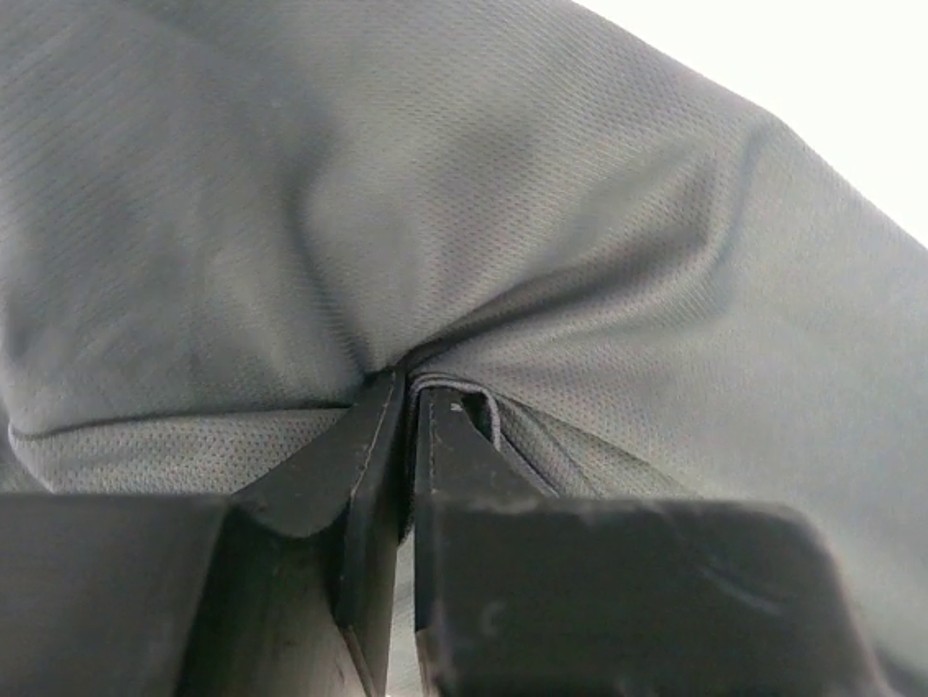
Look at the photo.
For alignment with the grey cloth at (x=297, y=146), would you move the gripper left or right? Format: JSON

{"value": "left"}

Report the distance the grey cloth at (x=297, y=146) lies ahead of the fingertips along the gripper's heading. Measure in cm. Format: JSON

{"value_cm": 1.9}

